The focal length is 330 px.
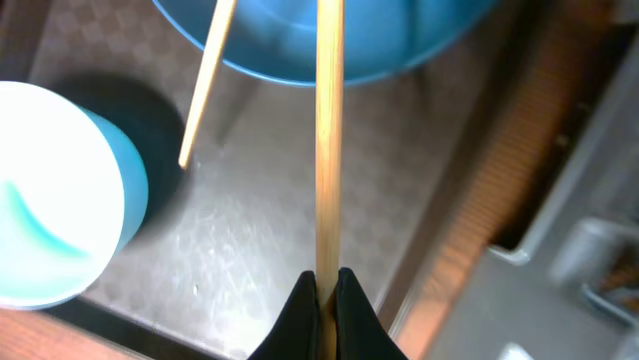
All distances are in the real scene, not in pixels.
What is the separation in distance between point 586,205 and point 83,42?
0.303m

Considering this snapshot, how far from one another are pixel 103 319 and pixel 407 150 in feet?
0.780

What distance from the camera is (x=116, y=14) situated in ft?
0.670

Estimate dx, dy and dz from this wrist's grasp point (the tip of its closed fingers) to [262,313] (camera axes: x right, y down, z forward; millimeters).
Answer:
(-37, 58, 126)

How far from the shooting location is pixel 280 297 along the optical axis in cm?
21.9

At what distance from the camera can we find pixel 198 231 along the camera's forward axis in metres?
0.217

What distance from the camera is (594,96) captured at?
19.8 centimetres

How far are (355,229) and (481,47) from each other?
0.138 m

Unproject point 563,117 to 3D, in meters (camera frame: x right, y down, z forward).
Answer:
(0.154, -0.038, 0.200)

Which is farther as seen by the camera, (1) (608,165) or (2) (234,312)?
(2) (234,312)

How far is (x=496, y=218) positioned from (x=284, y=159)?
142 millimetres

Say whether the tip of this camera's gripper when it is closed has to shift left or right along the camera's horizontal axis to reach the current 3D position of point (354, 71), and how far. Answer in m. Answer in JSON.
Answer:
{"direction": "right", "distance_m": 0.020}

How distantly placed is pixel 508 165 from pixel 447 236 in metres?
0.059

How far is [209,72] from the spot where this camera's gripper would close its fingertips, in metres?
0.115

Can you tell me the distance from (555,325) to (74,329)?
28.5 centimetres

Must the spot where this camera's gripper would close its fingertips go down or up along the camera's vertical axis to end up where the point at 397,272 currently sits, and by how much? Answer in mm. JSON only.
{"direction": "down", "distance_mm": 27}

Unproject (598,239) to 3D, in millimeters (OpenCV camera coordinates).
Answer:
(129, 28, 147)

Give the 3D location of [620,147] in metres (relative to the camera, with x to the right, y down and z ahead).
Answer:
(0.143, -0.014, 0.151)

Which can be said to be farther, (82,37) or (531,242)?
(82,37)

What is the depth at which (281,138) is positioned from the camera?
0.208 metres

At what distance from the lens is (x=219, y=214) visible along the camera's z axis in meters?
0.215

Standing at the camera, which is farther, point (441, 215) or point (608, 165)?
point (441, 215)

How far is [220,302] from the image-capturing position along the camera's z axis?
221 mm

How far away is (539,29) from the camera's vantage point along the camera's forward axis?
7.72 inches

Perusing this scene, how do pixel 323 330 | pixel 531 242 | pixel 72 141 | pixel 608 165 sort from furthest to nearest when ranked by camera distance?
pixel 72 141 → pixel 531 242 → pixel 608 165 → pixel 323 330

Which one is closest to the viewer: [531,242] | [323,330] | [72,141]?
[323,330]

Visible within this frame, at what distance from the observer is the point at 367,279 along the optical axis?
0.216 meters
